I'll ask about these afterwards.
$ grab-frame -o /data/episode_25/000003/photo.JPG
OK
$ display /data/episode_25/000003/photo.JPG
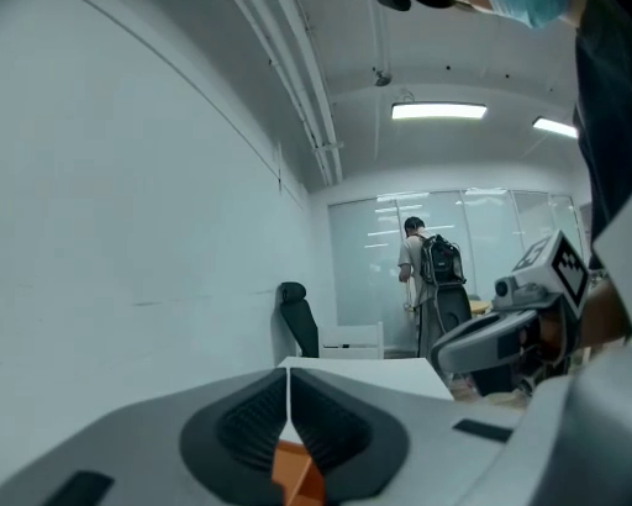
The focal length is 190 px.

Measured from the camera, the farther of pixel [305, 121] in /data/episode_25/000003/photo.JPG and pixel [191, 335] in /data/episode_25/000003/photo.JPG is pixel [305, 121] in /data/episode_25/000003/photo.JPG.
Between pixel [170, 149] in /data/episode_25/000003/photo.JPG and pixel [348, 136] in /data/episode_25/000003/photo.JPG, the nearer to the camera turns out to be pixel [170, 149] in /data/episode_25/000003/photo.JPG.
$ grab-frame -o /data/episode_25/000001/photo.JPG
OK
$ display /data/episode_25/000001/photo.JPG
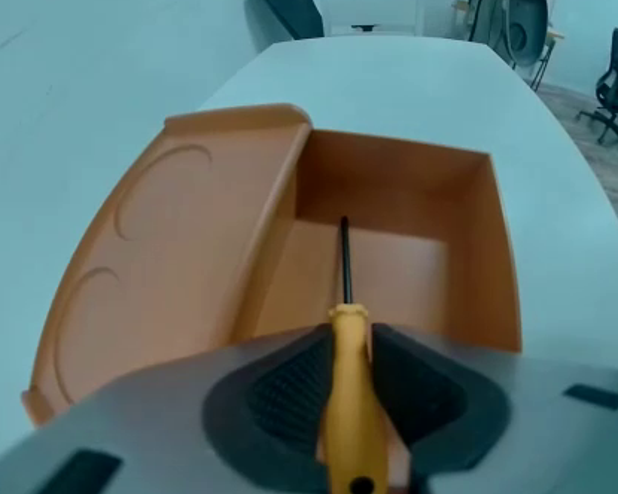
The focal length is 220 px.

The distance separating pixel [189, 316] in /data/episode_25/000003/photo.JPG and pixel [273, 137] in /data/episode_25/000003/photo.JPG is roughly 1.9 m.
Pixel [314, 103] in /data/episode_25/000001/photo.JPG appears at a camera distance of 0.3 m.
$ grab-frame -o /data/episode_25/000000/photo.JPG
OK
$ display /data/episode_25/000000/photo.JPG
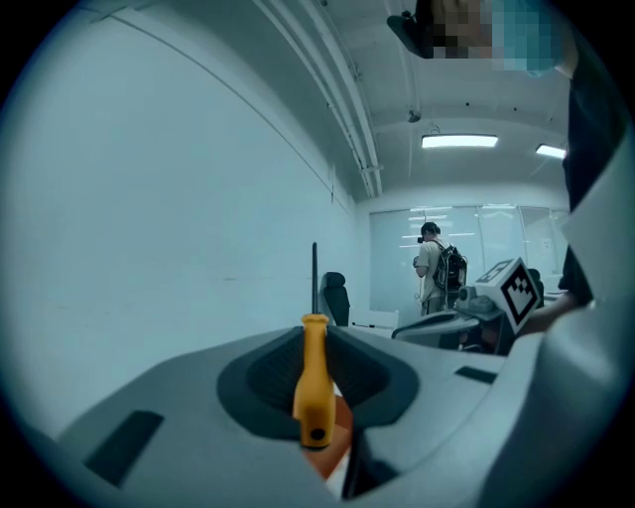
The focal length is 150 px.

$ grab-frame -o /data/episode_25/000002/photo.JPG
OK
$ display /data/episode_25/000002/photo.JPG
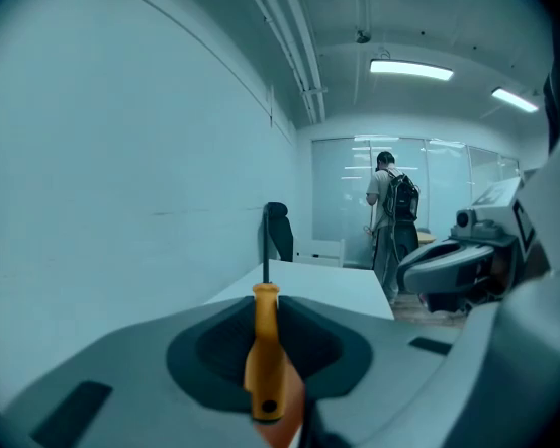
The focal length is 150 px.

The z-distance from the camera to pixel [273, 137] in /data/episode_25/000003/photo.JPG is 1.8 m.
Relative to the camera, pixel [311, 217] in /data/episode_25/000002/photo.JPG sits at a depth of 2.8 m.
